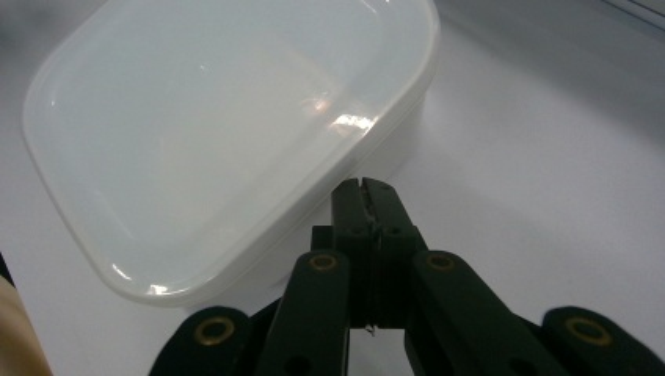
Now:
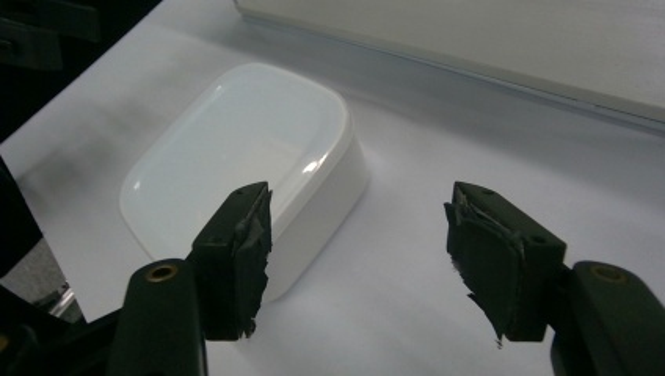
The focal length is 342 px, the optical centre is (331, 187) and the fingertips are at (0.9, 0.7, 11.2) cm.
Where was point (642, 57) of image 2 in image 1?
out of view
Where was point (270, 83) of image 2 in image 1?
out of view
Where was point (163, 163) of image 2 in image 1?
[97, 65]
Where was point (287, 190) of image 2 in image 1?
[317, 156]
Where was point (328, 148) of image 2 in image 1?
[391, 96]
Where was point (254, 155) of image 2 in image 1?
[253, 74]
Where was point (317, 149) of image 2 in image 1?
[370, 92]
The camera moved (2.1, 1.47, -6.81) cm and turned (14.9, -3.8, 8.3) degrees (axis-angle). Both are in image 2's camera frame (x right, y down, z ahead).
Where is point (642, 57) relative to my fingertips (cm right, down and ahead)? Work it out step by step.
Same point in image 1: out of view, so can't triangulate
Depth by eye ≈ 18.5 cm
Right of the camera = (x − centre x) × depth / focal length = (642 − 331) × 18.5 / 342 = 16.8 cm
Down from the camera = (y − centre y) × depth / focal length = (57 − 187) × 18.5 / 342 = -7.0 cm
From the fingertips = (right, down, depth) − fingertips = (16.8, -7.0, 18.5) − (0.9, 0.7, 11.2) = (15.9, -7.7, 7.3) cm
Between the fingers? no
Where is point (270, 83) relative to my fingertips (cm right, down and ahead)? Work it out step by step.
Same point in image 1: out of view, so can't triangulate
Depth by eye ≈ 20.1 cm
Right of the camera = (x − centre x) × depth / focal length = (270 − 331) × 20.1 / 342 = -3.6 cm
Down from the camera = (y − centre y) × depth / focal length = (83 − 187) × 20.1 / 342 = -6.1 cm
From the fingertips = (right, down, depth) − fingertips = (-3.6, -6.1, 20.1) − (0.9, 0.7, 11.2) = (-4.5, -6.8, 8.9) cm
Between the fingers? no
